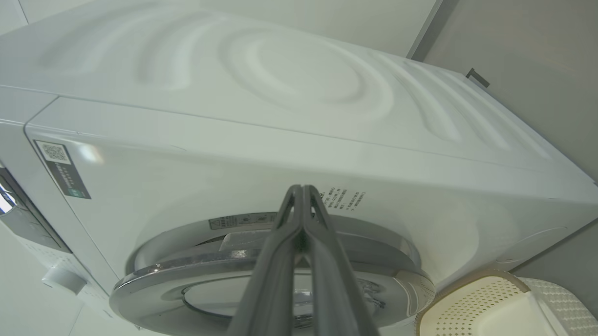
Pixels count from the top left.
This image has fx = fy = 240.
By what amount is pixel (471, 301) deeper than pixel (501, 273)?
A. 3.0 centimeters
B. 1.6 centimeters
C. 5.9 centimeters
D. 11.4 centimeters
C
whats closer to the camera pixel (469, 176) or pixel (491, 272)
A. pixel (491, 272)
B. pixel (469, 176)
B
For the log: distance between pixel (94, 73) and pixel (471, 301)?
A. 32.8 centimeters
B. 60.2 centimeters
B
distance camera pixel (94, 73)
A. 19.0 centimeters
B. 9.8 centimeters
A
